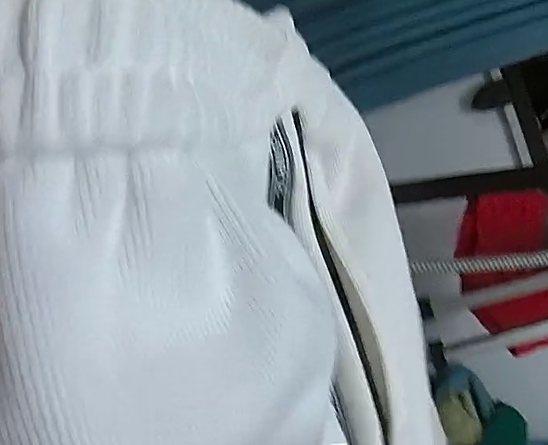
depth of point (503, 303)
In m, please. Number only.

1.32

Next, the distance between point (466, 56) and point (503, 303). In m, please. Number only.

0.78

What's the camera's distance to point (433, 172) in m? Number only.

1.79

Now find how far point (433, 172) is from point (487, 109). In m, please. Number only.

0.26

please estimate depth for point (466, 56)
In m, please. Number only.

1.68

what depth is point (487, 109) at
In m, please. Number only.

1.73

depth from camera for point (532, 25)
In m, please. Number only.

1.61

